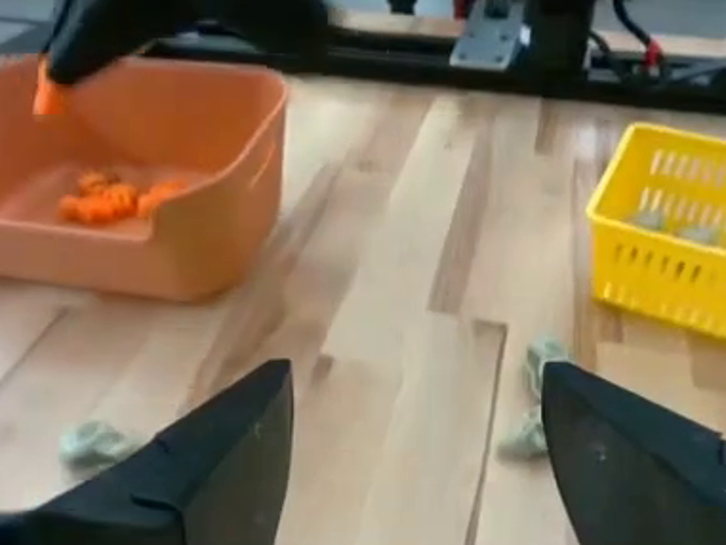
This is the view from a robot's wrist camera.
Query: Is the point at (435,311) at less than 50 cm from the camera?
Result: Yes.
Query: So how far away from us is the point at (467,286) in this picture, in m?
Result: Roughly 0.338 m.
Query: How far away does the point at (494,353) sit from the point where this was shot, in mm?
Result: Somewhere near 301 mm.
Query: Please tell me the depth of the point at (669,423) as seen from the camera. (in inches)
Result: About 3.1 in.
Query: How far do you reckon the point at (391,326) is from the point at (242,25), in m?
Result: Just about 0.167 m.
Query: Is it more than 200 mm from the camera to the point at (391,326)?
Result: Yes.
